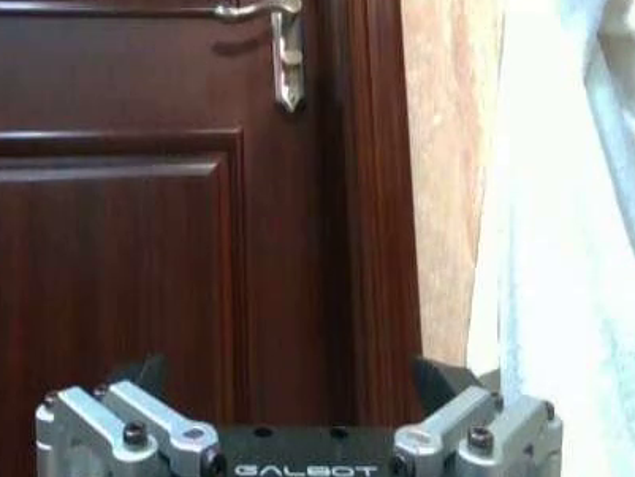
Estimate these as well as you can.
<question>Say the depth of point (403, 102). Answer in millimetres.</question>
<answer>599 millimetres</answer>
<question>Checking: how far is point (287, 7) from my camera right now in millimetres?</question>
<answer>675 millimetres</answer>
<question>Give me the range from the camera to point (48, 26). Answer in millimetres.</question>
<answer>615 millimetres</answer>
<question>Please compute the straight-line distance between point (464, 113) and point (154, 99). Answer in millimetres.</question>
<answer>384 millimetres</answer>
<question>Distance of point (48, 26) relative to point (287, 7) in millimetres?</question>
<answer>308 millimetres</answer>
